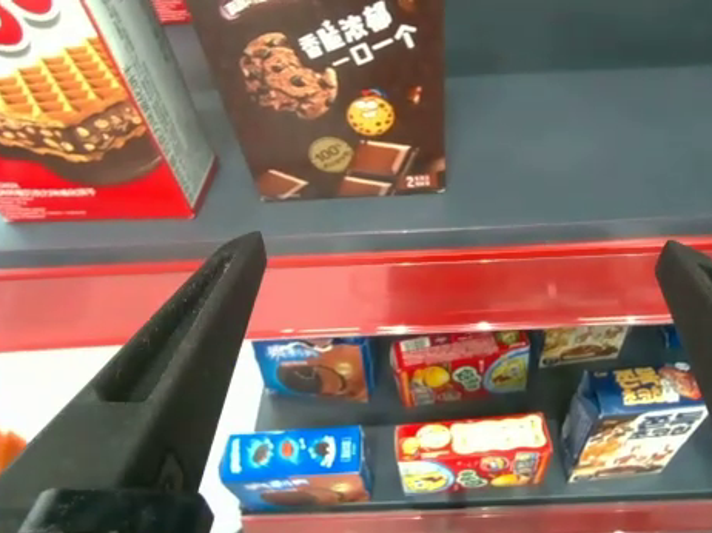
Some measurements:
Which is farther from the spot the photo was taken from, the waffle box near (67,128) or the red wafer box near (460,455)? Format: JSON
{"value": "red wafer box"}

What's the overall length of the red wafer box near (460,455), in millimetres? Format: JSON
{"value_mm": 137}

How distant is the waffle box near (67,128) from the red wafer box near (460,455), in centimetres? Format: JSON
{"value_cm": 37.5}

